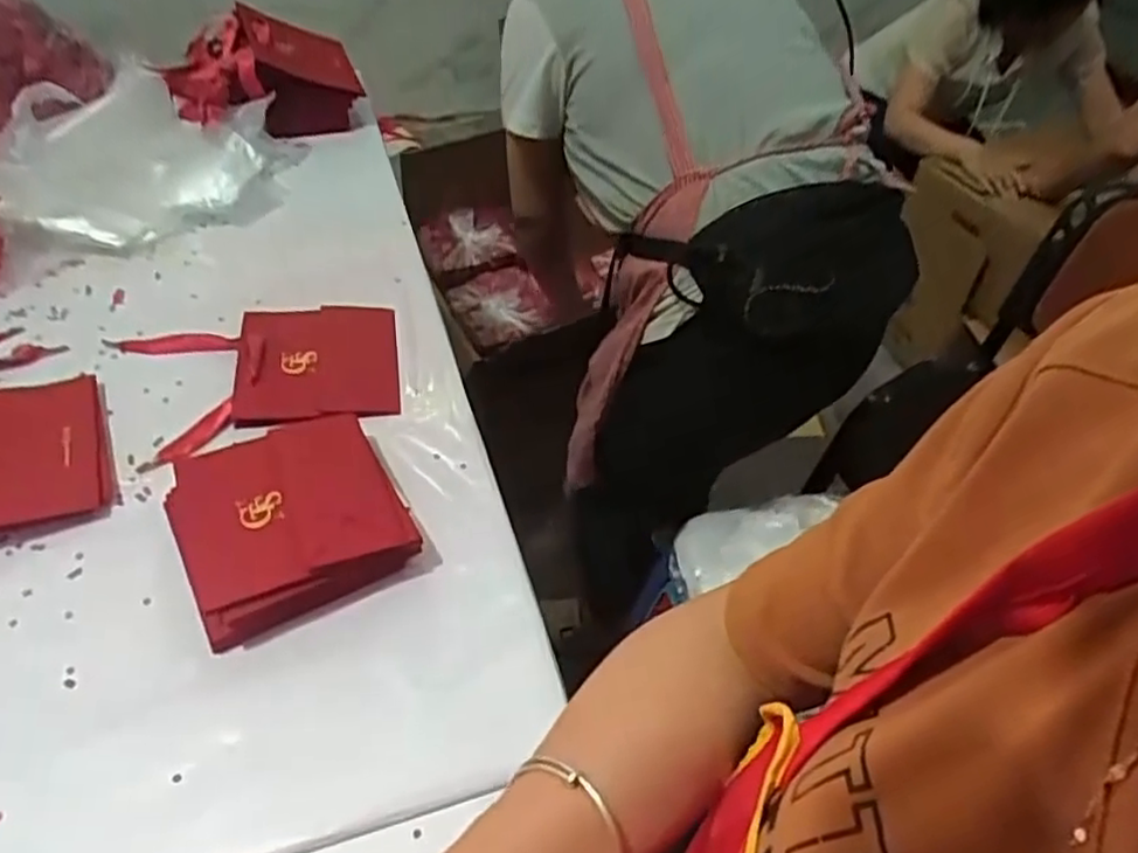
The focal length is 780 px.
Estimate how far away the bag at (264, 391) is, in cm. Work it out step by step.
Endpoints: (156, 454), (400, 402)
Physical size ≈ 22.1 cm
Size in the image = √((400 - 156)² + (454 - 402)²) = 249 px
Distance from the camera = focal length · physical size / size in the image = 780 · 22.1 / 249 = 69.2 cm
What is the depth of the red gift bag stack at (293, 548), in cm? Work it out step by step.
Endpoints: (184, 568), (400, 497)
Physical size ≈ 16.9 cm
Size in the image = √((400 - 184)² + (568 - 497)²) = 227 px
Distance from the camera = focal length · physical size / size in the image = 780 · 16.9 / 227 = 58.1 cm
